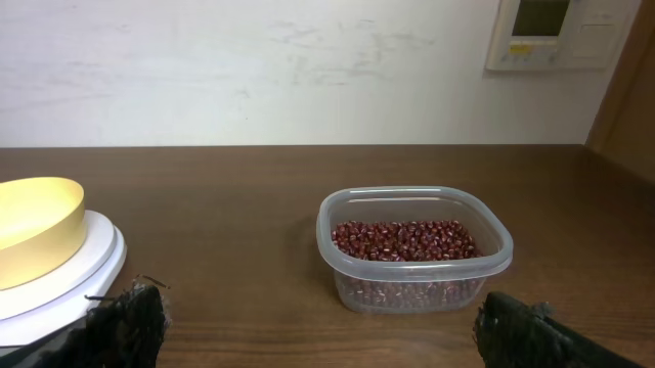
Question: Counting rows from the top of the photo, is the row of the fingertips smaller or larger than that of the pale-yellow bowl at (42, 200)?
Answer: larger

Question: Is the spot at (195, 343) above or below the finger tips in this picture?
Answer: below

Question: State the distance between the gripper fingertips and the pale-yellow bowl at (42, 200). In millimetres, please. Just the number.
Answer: 365

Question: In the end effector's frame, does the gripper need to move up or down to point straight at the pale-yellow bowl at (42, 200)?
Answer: down

